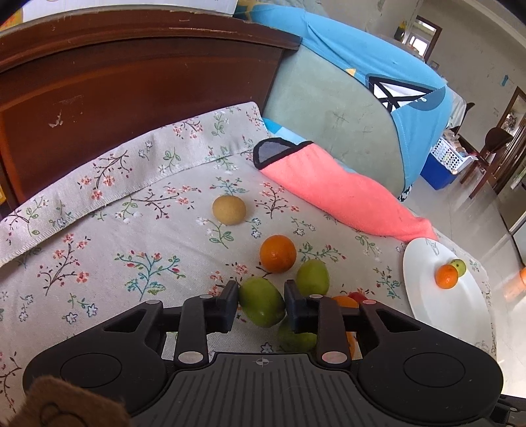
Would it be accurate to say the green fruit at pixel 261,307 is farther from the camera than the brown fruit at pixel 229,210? no
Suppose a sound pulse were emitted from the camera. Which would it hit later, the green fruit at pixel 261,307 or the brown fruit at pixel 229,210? the brown fruit
